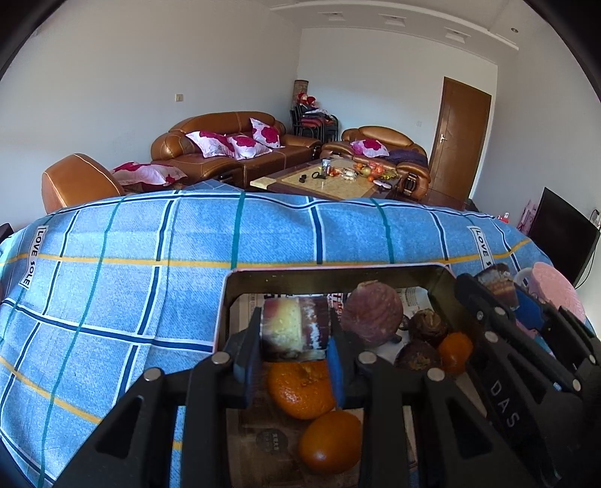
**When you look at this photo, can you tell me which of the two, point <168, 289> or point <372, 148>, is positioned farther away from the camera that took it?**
point <372, 148>

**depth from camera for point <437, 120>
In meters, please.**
roughly 2.78 m

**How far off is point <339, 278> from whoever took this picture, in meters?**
roughly 0.19 m

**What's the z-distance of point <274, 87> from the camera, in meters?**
roughly 3.01 m

